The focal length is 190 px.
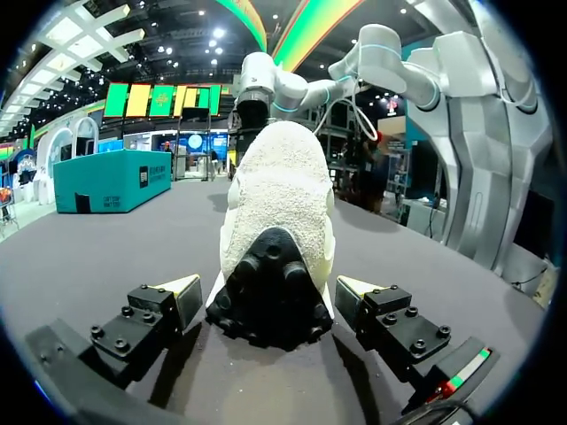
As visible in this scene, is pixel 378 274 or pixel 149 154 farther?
pixel 149 154

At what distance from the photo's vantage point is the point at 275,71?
432mm

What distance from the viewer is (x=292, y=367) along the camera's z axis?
7.9 centimetres

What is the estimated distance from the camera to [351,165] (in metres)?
2.60

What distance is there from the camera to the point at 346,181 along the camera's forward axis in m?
2.82

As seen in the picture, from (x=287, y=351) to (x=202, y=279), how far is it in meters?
0.10

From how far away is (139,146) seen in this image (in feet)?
13.45

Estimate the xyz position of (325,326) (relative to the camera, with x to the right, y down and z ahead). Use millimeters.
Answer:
(32, 75, 104)

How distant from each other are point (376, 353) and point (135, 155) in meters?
0.52

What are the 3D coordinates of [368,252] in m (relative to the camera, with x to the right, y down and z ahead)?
(0.125, 0.056, 0.234)

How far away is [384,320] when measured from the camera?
0.05 m

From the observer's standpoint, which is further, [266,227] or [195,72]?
[195,72]

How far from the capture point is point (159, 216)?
1.047 feet

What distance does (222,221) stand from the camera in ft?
1.07

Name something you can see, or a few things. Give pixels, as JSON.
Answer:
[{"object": "small red-green marking", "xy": [465, 373]}]

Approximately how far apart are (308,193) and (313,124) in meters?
2.62

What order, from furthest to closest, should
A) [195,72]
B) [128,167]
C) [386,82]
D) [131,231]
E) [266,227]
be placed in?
[195,72] → [386,82] → [128,167] → [131,231] → [266,227]

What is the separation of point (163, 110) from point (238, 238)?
5733mm
